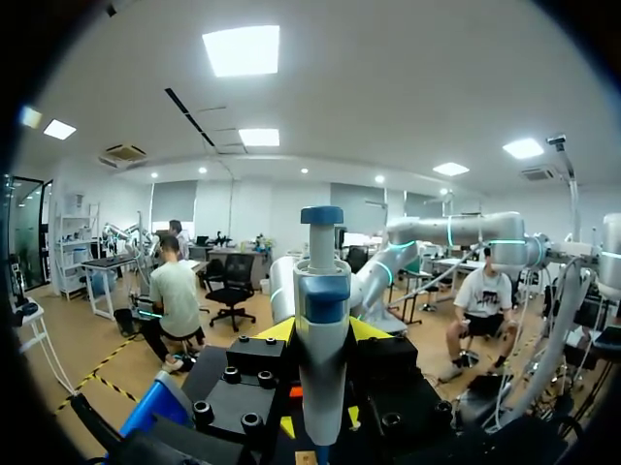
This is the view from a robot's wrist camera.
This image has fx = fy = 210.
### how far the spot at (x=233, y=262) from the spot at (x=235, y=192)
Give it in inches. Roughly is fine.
About 112 inches.

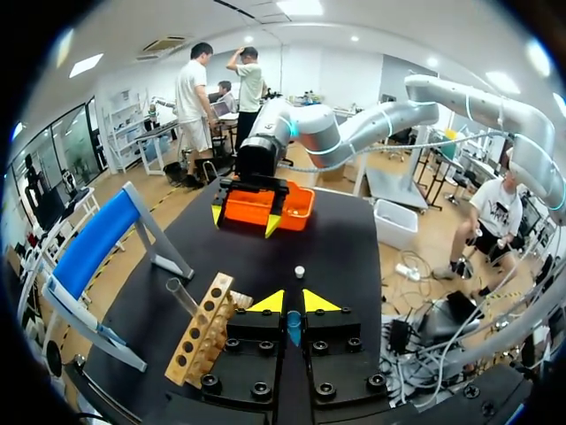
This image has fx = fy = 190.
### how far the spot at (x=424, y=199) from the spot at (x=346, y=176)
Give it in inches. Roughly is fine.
About 45 inches.

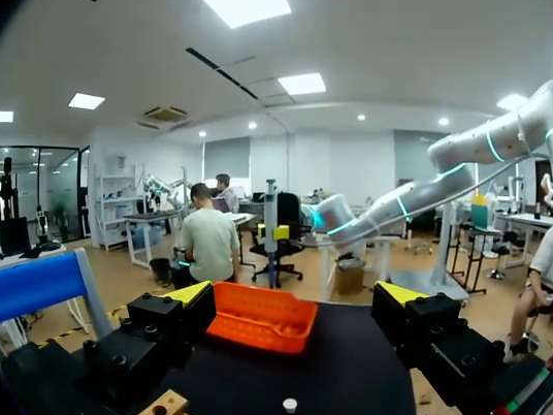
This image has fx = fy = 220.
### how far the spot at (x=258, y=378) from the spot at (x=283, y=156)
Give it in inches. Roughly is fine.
About 212 inches.

